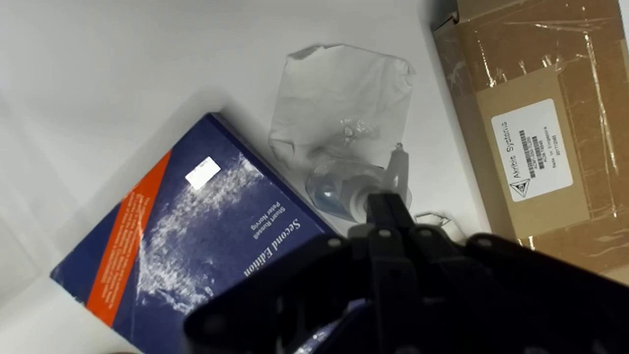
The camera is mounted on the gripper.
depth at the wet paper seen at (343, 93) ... 32.7 cm
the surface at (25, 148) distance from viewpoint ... 30.4 cm
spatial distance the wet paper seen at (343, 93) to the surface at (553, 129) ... 18.0 cm
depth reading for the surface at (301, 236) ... 28.0 cm
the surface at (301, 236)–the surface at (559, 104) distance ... 24.0 cm
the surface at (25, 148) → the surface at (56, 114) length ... 3.9 cm
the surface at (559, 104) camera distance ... 30.1 cm
